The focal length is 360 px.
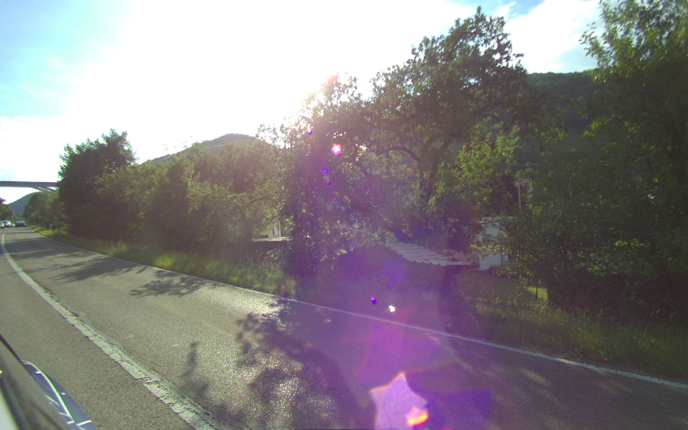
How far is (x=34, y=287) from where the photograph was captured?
8.09m

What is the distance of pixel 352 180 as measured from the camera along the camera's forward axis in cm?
974

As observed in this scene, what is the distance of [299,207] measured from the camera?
355 inches

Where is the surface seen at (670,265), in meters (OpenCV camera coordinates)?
(3.94, 0.60, 4.24)

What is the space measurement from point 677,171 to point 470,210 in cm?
683

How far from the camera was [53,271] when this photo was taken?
10643mm

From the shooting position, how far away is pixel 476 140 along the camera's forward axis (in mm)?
12940

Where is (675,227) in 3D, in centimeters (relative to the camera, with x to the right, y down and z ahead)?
(426, 17, 452)

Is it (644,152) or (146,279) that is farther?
(146,279)

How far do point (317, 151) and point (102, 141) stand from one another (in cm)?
2967

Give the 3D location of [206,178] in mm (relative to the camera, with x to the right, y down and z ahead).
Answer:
(-8447, -2180, 22925)

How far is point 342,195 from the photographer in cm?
916

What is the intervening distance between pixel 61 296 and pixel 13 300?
759mm

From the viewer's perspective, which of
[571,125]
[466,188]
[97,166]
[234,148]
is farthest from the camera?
[97,166]

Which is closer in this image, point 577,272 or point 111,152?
point 577,272

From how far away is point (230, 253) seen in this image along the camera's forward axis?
49.1ft

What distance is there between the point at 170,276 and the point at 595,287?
975 cm

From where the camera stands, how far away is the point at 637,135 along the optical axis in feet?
18.5

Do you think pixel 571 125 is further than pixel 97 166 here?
No

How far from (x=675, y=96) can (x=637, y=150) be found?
155 centimetres

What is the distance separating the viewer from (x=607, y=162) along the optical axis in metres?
5.24

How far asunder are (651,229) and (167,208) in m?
17.2

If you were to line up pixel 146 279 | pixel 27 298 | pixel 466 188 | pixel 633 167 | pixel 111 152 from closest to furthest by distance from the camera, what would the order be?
pixel 633 167, pixel 27 298, pixel 146 279, pixel 466 188, pixel 111 152
